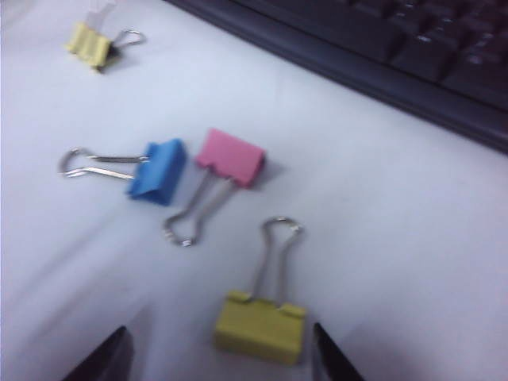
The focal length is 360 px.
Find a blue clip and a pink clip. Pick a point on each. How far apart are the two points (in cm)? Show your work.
Blue clip: pixel (159, 168), depth ≈ 13.8 cm
Pink clip: pixel (232, 157), depth ≈ 14.4 cm
Gap in the image plane ≈ 2.8 cm
Depth gap = 14.4 − 13.8 = 0.6 cm
Distance = √(gap in the image plane² + depth gap²) = √(2.8² + 0.6²) = 2.9 cm
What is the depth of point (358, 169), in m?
0.152
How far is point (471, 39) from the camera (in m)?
0.164
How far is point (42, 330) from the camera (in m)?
0.113
